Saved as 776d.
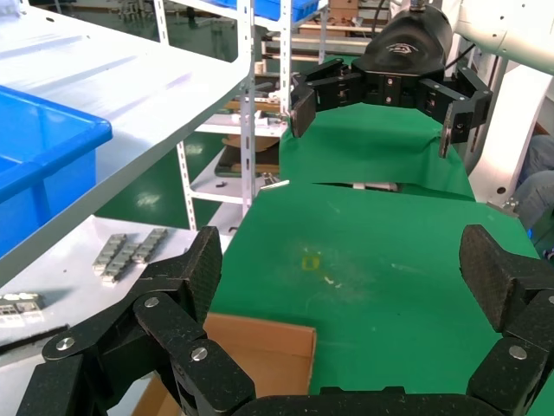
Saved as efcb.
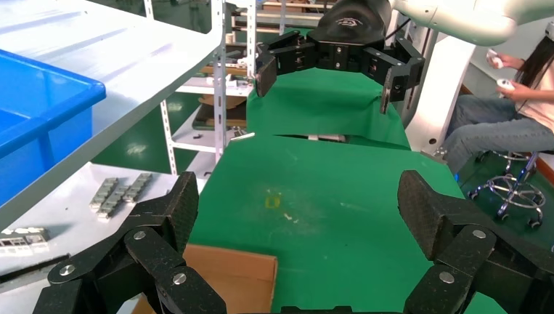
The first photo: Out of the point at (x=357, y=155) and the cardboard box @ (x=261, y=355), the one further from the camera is the point at (x=357, y=155).
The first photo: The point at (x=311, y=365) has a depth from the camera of 0.48 m.
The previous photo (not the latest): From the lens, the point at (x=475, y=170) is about 1.90 m away.
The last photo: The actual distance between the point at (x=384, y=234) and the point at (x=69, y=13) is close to 0.83 m.
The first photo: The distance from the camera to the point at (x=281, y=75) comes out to 1.46 m.
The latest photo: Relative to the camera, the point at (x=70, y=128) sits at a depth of 0.31 m.
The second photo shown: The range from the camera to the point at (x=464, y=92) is 3.76 m.
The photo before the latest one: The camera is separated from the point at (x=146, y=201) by 2.47 m.
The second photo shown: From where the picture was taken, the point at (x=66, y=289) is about 0.09 m away.
